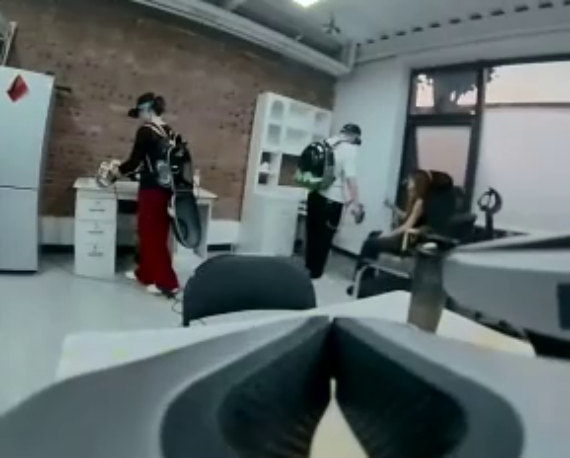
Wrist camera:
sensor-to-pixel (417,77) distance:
3.14 meters.
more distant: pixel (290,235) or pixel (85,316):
Pixel (290,235).
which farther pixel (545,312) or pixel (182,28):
Pixel (182,28).
